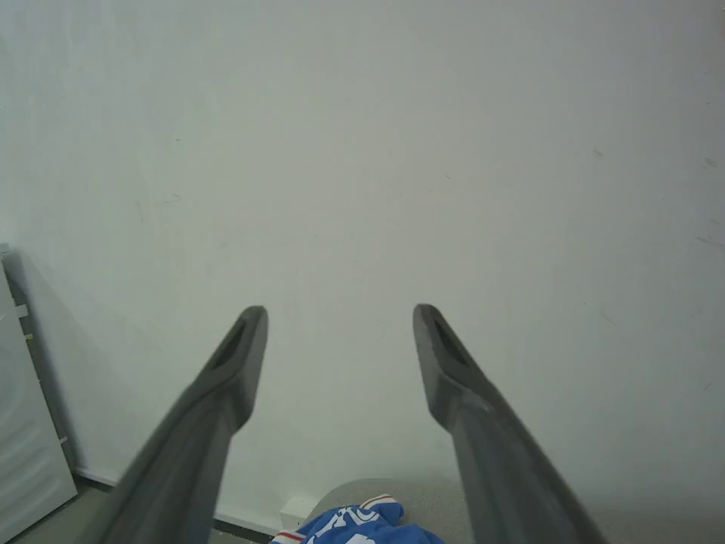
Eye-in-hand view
From the camera's point of view, is the surface at (634, 106) more than 20 cm away? Answer in JSON.
Answer: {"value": true}
What's the z-distance of the surface at (165, 284) from the camera? Report lengths in cm. Roughly is fine. Answer in JSON.
Answer: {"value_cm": 89}
What is the Euclidean distance between the surface at (149, 67) and the surface at (165, 284)? Report lengths in cm. Roughly is fine. Answer in JSON.
Answer: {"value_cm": 48}
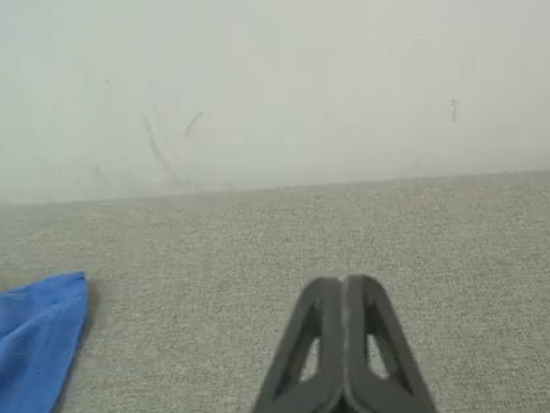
From the camera's point of view, is the surface at (145, 238) more than 70 cm away? Answer in JSON.
Answer: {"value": false}
What's the z-distance of the surface at (3, 82) from the camera? Report lengths in cm. Roughly is fine. Answer in JSON.
Answer: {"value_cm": 58}
What is the Euclidean distance between the surface at (108, 104) and the surface at (243, 45)? Report lengths in cm. Roughly is fine. Answer in JSON.
Answer: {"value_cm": 13}
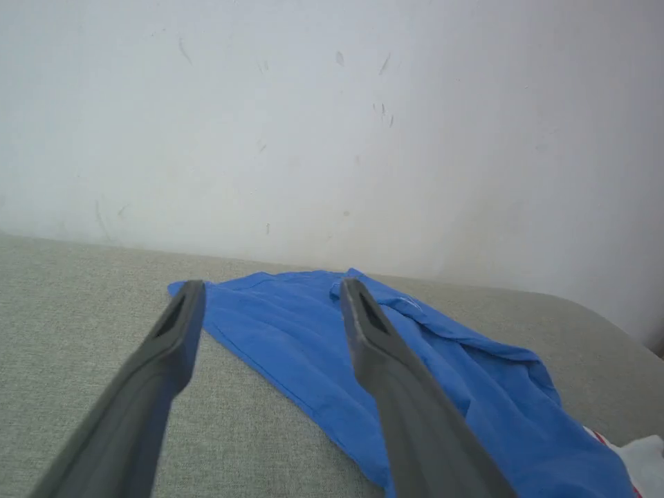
From the camera's point of view, is the surface at (354, 324) more than 5 cm away? Answer in JSON.
Answer: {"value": true}
What's the z-distance of the surface at (268, 223) from the camera? Report lengths in cm. Roughly is fine. Answer in JSON.
Answer: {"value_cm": 56}
What is the Euclidean distance between the surface at (39, 388) and the surface at (268, 223)? Report lengths in cm. Roughly is fine. Answer in JSON.
Answer: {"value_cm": 39}
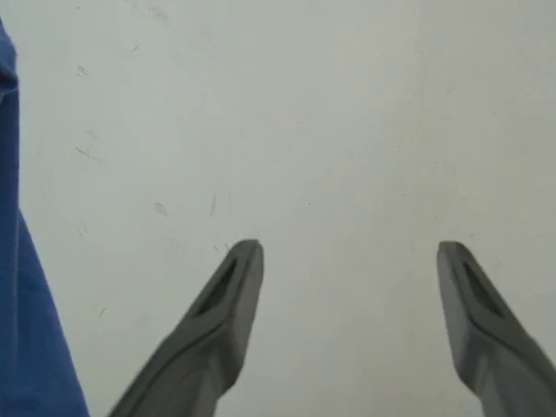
From the camera's point of view, is the surface at (278, 74) more than 70 cm away? Answer in JSON.
Answer: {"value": false}
What's the z-distance of the surface at (258, 69) from the camera? Report lengths in cm. Roughly is fine. Answer in JSON.
Answer: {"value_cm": 52}
What is the Euclidean distance between the surface at (258, 69) and the surface at (368, 307)? Report lengths in cm. Roughly is fine. Answer in JSON.
Answer: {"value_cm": 30}
